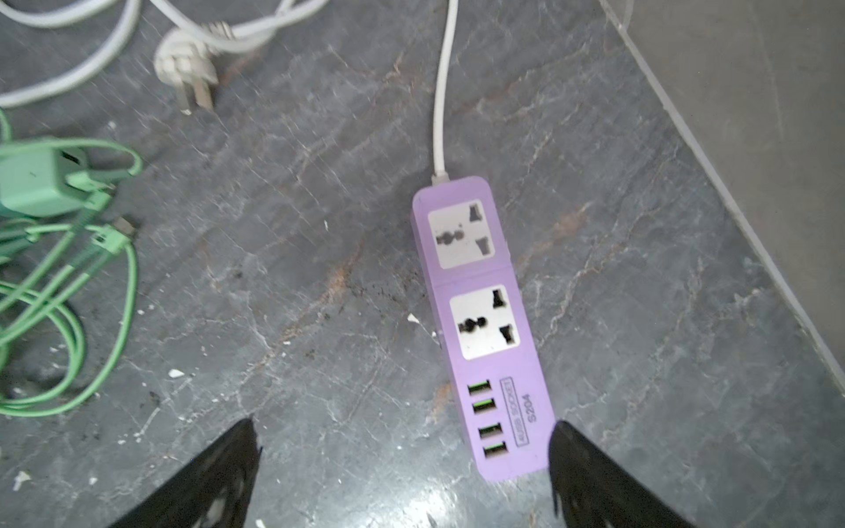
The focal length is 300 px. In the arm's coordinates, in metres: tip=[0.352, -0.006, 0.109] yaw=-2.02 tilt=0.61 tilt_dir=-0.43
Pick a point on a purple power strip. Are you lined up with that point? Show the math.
Purple power strip: at (508, 426)
Going straight down, the gripper lands at: (403, 368)
Error right in the picture ≈ 0.058 m
Error up in the picture ≈ -0.024 m
Picture right, in the arm's axes = (cos(yaw), sin(yaw)) = (cos(-2.02), sin(-2.02)) = (-0.434, -0.901)
Picture up, in the arm's axes = (-sin(yaw), cos(yaw)) = (0.901, -0.434)
Move = error right * picture right + error up * picture up = 0.058 * (-0.434, -0.901) + (-0.024) * (0.901, -0.434) = (-0.047, -0.042) m
New position = tip + move = (0.352, -0.006) + (-0.047, -0.042) = (0.305, -0.048) m
Length of the move = sqrt((-0.047)^2 + (-0.042)^2) = 0.063 m
Lined up (within 0.02 m)? 0.063 >= 0.02, so no
